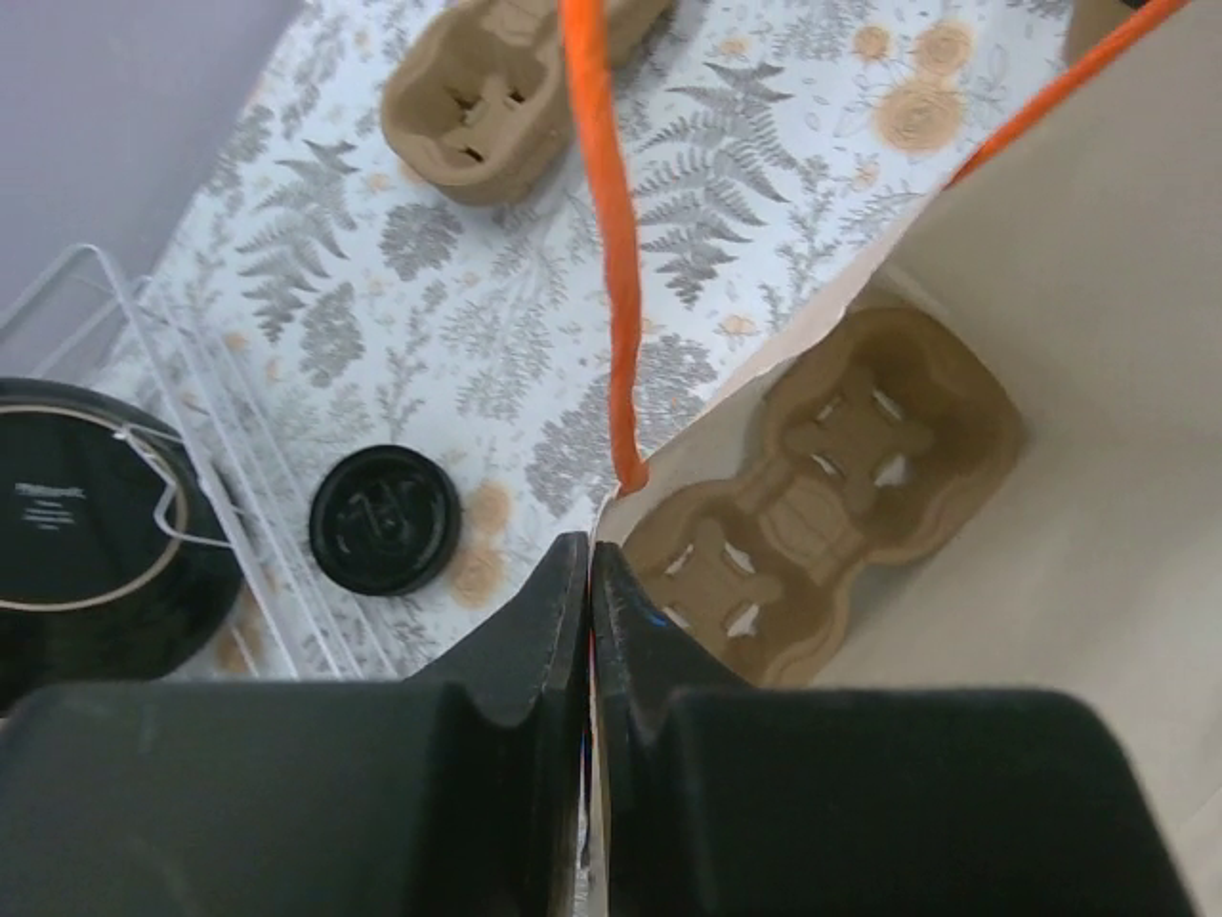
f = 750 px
1. What does the black lid at pixel (388, 511) measure across (cm)? Format: JSON
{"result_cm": 9.1}
2. Please tell me the depth of the black lid at pixel (388, 511) as seen from the camera. I need it in cm. Format: JSON
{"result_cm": 45.5}
3. i need the depth for the brown pulp cup carrier at pixel (888, 434)
I need it in cm. Format: JSON
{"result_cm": 36.9}
